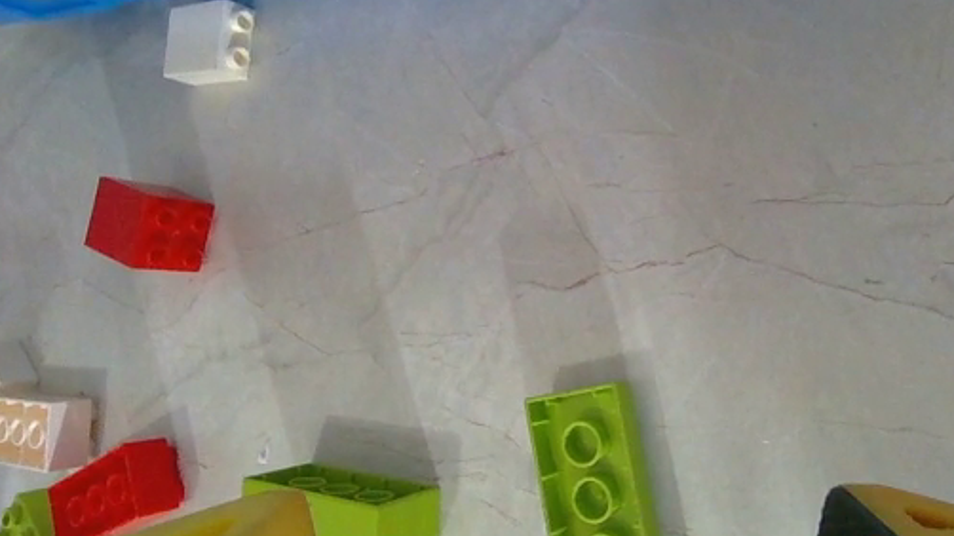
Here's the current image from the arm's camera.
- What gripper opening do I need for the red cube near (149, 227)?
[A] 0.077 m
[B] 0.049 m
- [B]
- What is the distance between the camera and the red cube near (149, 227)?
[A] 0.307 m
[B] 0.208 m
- [A]
